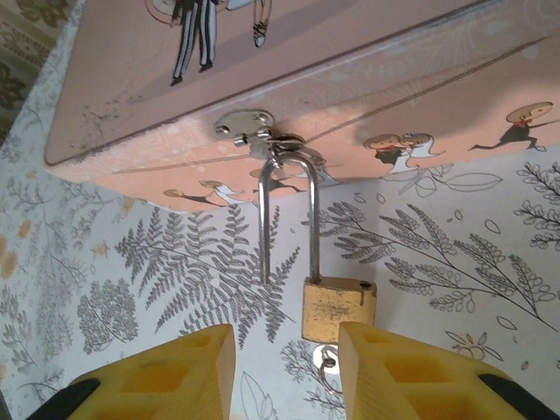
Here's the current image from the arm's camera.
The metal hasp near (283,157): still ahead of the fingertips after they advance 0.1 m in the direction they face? No.
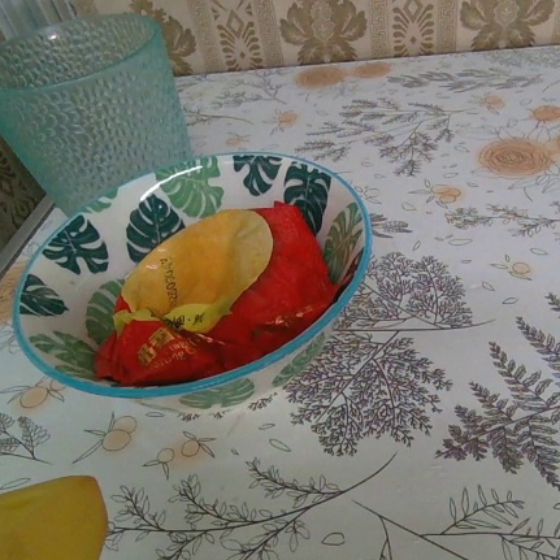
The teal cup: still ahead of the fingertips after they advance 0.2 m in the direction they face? No.
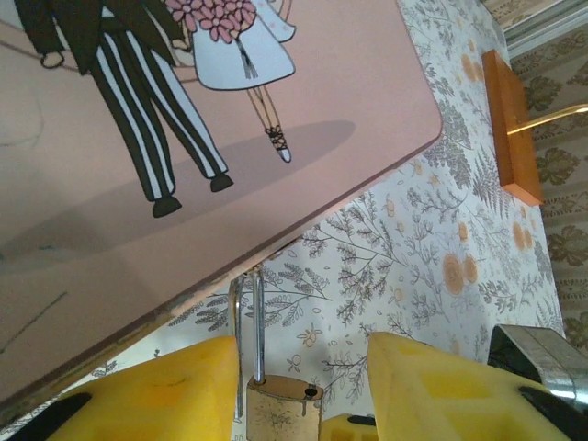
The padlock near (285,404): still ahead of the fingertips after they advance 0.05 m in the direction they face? No.
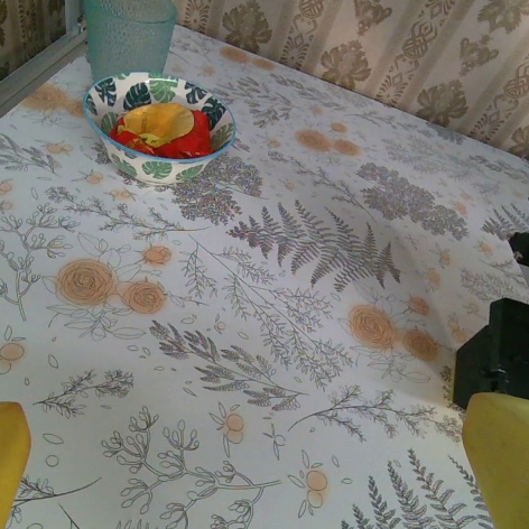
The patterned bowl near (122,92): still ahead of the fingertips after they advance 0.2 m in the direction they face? Yes.
